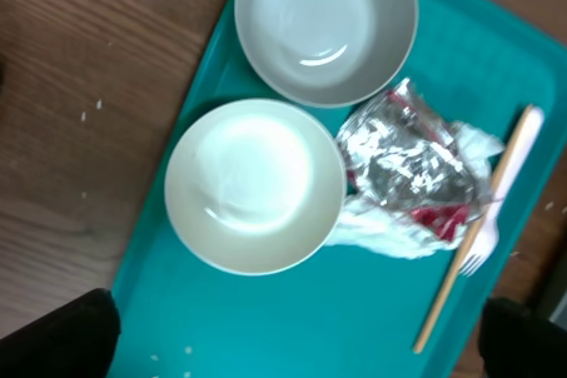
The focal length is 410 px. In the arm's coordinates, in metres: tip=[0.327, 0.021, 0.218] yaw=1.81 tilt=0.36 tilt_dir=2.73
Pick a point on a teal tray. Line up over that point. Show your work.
Teal tray: at (308, 328)
Where the gripper would land: (236, 164)
Offset right in the image ~ 0.058 m
Offset up in the image ~ -0.146 m
Image right, in the arm's axes = (cos(yaw), sin(yaw)) = (cos(1.81), sin(1.81)) = (-0.237, 0.972)
Image up, in the arm's axes = (-sin(yaw), cos(yaw)) = (-0.972, -0.237)
Move = offset right * image right + offset up * image up = 0.058 * (-0.237, 0.972) + (-0.146) * (-0.972, -0.237) = (0.128, 0.091) m
Target = tip + move = (0.327, 0.021) + (0.128, 0.091) = (0.455, 0.112) m
Length of the move = sqrt(0.128**2 + 0.091**2) = 0.157 m
Lined up to begin with (within 0.02 m)? 0.157 >= 0.02, so no
